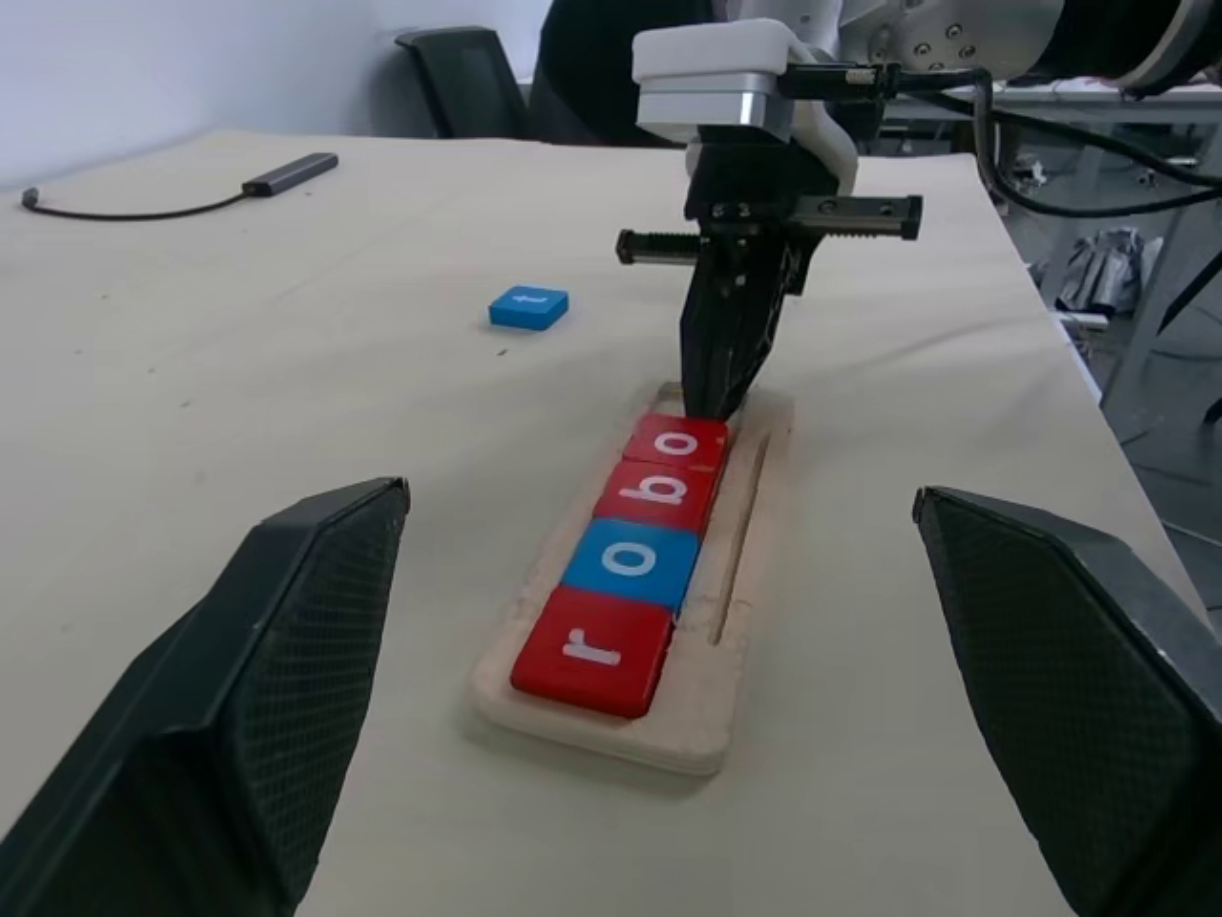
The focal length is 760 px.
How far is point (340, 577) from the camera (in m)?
0.08
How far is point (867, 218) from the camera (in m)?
0.26
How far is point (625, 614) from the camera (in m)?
0.19
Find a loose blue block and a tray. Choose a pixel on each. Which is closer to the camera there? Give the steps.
Loose blue block: at (526, 306), depth ~ 37.4 cm
Tray: at (711, 642), depth ~ 19.3 cm
Compare the depths: 19.3 < 37.4
Answer: tray
